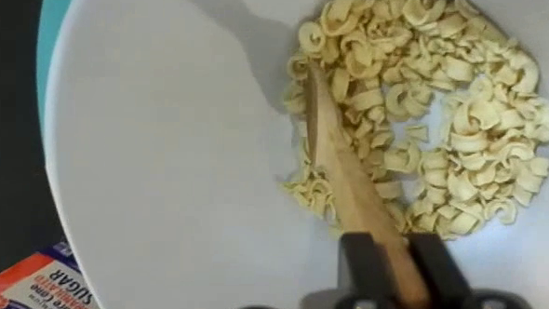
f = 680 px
What is the distance between the camera and the point at (x=270, y=132)?
A) 66.6 centimeters B) 44.6 centimeters
B
What's the camera's distance to the point at (x=183, y=112)?
A) 63.4 centimeters B) 16.4 centimeters C) 40.4 centimeters D) 25.7 centimeters
C
The point at (x=52, y=102) vs the point at (x=245, y=56): is the first one nearer the camera?
A) No B) Yes
B
What distance separates the point at (x=405, y=75) from the camera?
A) 12.4 centimeters B) 40.4 centimeters C) 22.3 centimeters D) 6.8 centimeters
B
Calculate the distance from the point at (x=183, y=112) to the point at (x=121, y=210).
A) 7.0 centimeters B) 4.2 centimeters C) 2.5 centimeters
A
